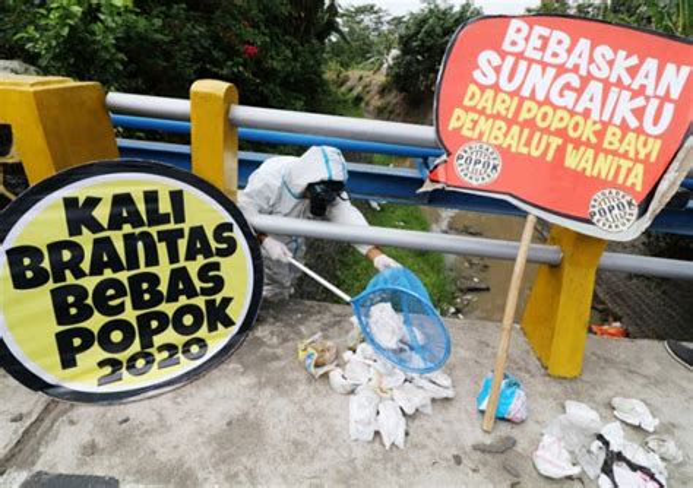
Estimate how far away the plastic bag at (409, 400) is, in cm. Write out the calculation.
Edges: (392, 398), (431, 398)
Real size ~ 13.1 cm
Apparent size = 431 - 392 = 39 px
Focal length ~ 450 px
Depth = focal length * real size / apparent size = 450 * 13.1 / 39 = 151.2 cm
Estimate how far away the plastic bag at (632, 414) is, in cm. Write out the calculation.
Edges: (610, 402), (659, 422)
Real size ~ 18.8 cm
Apparent size = sqrt((659 - 610)**2 + (422 - 402)**2) = 53 px
Depth = focal length * real size / apparent size = 450 * 18.8 / 53 = 159.6 cm
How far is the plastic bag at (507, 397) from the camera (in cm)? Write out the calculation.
Edges: (476, 399), (527, 399)
Real size ~ 17.2 cm
Apparent size = 527 - 476 = 51 px
Depth = focal length * real size / apparent size = 450 * 17.2 / 51 = 151.8 cm
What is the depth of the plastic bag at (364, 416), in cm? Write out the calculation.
Edges: (366, 386), (360, 441)
Real size ~ 17.9 cm
Apparent size = sqrt((366 - 360)**2 + (441 - 386)**2) = 55 px
Depth = focal length * real size / apparent size = 450 * 17.9 / 55 = 146.5 cm
